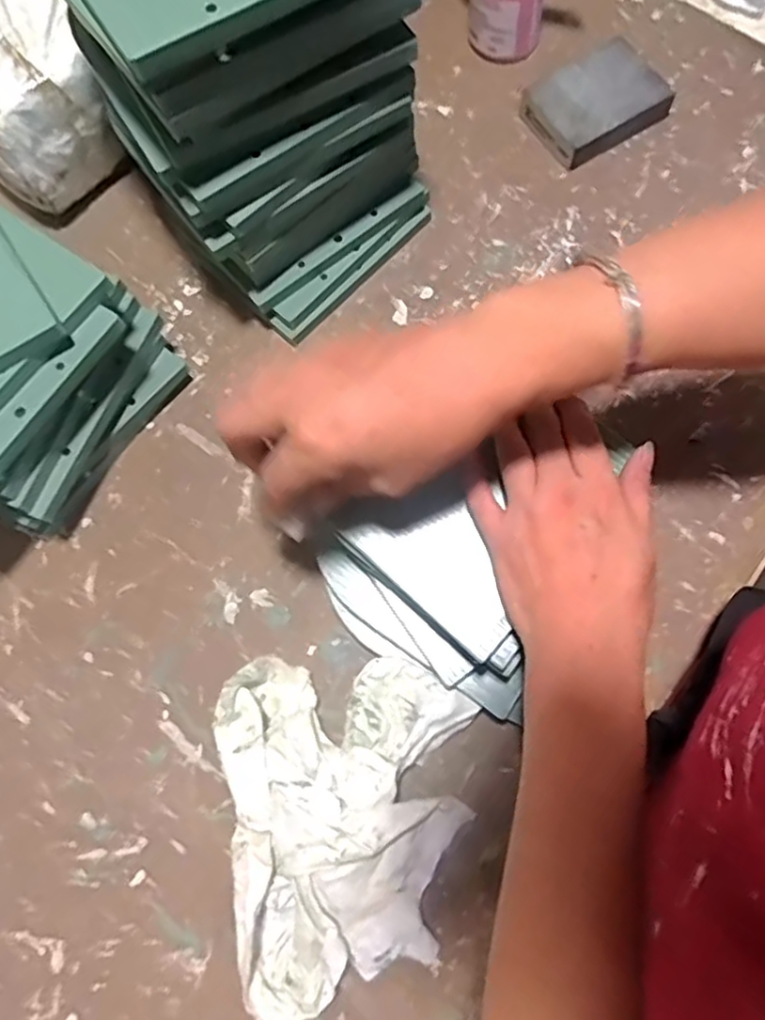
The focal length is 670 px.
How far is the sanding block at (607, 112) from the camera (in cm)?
53.2
